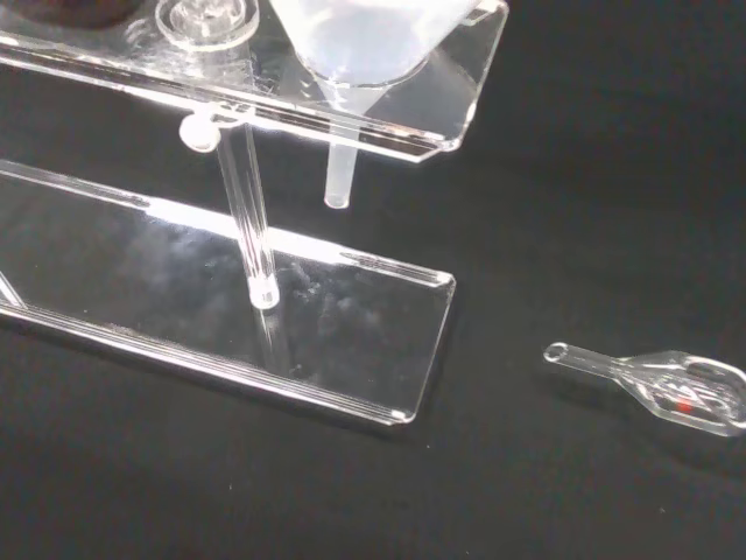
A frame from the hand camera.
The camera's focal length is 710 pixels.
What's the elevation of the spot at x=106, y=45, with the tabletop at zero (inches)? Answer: It's 7.4 in up.
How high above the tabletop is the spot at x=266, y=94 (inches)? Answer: It's 7.3 in up.
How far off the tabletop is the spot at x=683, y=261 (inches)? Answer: Its height is 0.0 in.
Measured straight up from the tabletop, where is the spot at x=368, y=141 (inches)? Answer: It's 7.2 in up.
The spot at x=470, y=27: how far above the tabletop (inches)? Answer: Its height is 7.3 in.
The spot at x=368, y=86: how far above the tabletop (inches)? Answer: It's 7.4 in up.
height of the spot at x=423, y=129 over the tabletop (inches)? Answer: Its height is 7.4 in.
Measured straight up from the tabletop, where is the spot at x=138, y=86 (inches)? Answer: Its height is 7.2 in.
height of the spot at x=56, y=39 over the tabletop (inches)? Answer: Its height is 7.4 in.
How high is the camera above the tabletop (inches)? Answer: The camera is at 13.5 in.
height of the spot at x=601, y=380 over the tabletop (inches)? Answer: It's 0.0 in up.
